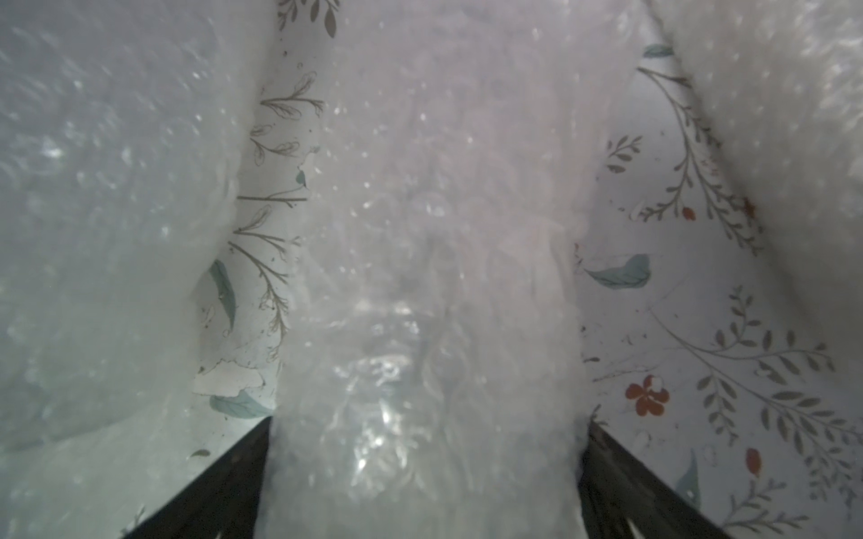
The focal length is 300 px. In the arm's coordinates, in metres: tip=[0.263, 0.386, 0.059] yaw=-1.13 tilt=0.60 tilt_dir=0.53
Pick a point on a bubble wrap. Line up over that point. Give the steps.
Bubble wrap: pixel (771, 59)
Spot straight below the gripper: (434, 399)
Offset right in the image ≈ 0.120 m
Offset up in the image ≈ 0.118 m
Image right, in the arm's axes = (cos(yaw), sin(yaw)) = (cos(-1.13), sin(-1.13)) = (0.427, -0.904)
Image up, in the arm's axes = (-sin(yaw), cos(yaw)) = (0.904, 0.427)
Move = offset right × image right + offset up × image up = 0.120 × (0.427, -0.904) + 0.118 × (0.904, 0.427) = (0.158, -0.058) m
Target = tip + move = (0.263, 0.386) + (0.158, -0.058) = (0.421, 0.328) m
Distance to move = √(0.158² + (-0.058)²) = 0.168 m
Lined up before the move (within 0.02 m)? 0.168 ≥ 0.02, so no
